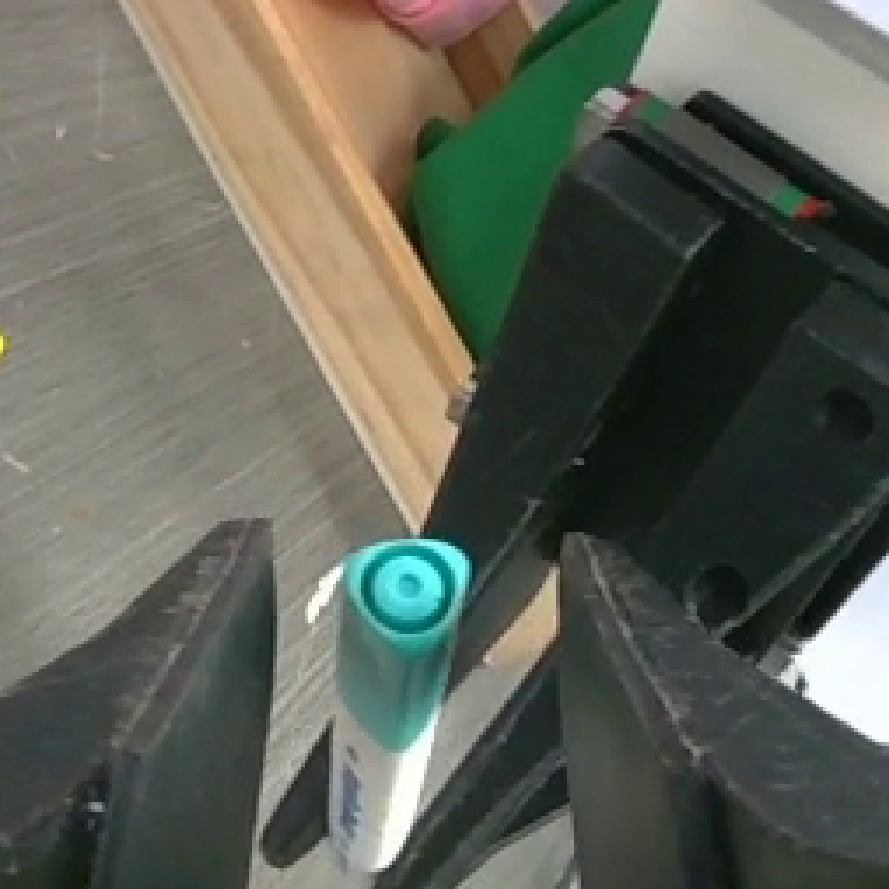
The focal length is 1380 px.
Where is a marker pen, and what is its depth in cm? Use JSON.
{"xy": [404, 593], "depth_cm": 13.3}
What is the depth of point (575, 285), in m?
0.189
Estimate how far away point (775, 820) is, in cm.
7.1
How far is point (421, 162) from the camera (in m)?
0.573
